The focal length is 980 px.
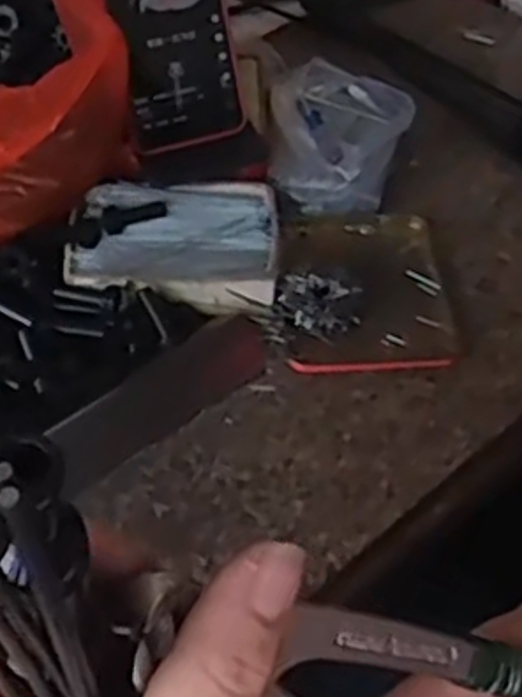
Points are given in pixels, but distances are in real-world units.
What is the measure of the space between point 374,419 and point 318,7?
0.410 m

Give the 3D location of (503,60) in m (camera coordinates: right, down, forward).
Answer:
(0.193, -0.230, 0.776)

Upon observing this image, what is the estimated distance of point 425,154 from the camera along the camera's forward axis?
0.688m

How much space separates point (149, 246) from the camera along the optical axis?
0.598m

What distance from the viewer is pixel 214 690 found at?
206 mm

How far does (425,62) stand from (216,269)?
0.906 feet

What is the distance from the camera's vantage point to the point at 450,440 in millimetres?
544

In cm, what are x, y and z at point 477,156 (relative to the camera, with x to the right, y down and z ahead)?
(15.0, -13.4, 68.3)

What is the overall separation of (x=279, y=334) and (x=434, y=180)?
0.176m

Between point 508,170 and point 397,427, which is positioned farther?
point 508,170

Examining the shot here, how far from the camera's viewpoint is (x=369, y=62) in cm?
76.0

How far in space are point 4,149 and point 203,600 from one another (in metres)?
0.368

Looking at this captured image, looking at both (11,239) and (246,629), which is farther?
(11,239)

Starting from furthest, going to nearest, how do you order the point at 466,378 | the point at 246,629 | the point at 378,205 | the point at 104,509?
the point at 378,205 → the point at 466,378 → the point at 104,509 → the point at 246,629

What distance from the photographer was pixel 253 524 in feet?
1.691

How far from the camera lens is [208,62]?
597mm

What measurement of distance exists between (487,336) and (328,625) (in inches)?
14.95

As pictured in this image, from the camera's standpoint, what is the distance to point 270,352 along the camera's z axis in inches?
22.82

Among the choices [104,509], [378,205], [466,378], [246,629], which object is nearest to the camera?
[246,629]

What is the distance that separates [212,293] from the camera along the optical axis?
583 mm

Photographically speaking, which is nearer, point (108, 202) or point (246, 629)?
point (246, 629)

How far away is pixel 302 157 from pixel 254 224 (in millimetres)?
65

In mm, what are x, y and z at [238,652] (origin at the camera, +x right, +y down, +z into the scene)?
(-5, 60, 208)
